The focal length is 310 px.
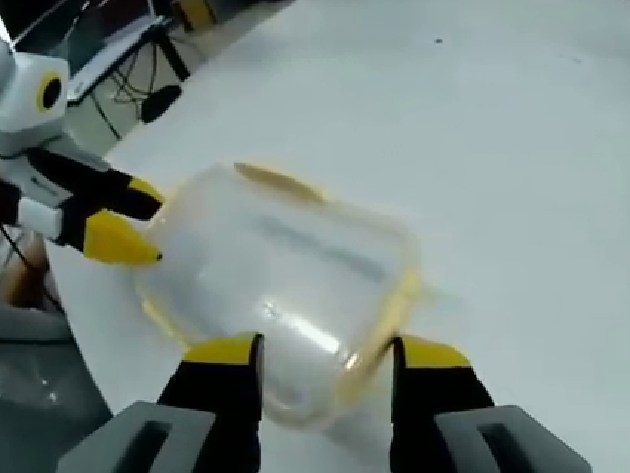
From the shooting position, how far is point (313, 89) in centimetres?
37.1

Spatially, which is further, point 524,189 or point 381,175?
point 381,175

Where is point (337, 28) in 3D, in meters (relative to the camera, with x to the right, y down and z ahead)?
(0.040, -0.375, 0.479)

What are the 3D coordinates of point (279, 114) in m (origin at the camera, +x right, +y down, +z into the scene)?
(-0.044, -0.147, 0.361)

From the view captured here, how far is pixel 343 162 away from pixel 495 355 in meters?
0.204

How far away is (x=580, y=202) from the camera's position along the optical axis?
178 mm

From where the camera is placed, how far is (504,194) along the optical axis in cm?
20.8

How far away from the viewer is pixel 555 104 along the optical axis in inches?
9.18

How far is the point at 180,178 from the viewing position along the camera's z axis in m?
0.355

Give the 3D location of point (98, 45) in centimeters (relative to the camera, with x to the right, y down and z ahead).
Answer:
(-252.7, -208.5, 245.3)

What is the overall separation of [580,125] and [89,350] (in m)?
0.547

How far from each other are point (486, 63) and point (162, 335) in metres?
0.457

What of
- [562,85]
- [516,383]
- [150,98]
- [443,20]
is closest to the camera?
[516,383]

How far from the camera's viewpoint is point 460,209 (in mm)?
215

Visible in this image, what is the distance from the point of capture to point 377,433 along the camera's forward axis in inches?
6.12

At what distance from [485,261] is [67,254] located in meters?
0.516

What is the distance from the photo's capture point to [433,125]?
27.0cm

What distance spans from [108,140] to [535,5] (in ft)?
8.384

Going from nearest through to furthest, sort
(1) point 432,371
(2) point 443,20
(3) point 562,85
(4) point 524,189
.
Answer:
(1) point 432,371
(4) point 524,189
(3) point 562,85
(2) point 443,20

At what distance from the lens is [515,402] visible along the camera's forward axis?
136 millimetres

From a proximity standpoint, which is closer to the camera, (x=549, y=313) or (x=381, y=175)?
(x=549, y=313)

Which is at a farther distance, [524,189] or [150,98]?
[150,98]

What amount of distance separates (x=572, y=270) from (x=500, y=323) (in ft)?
0.219
